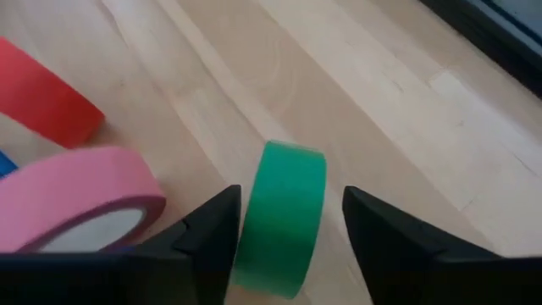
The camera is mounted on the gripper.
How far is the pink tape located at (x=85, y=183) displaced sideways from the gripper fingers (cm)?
Left: 7.5 cm
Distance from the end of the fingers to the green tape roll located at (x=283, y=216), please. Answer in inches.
About 0.8 in
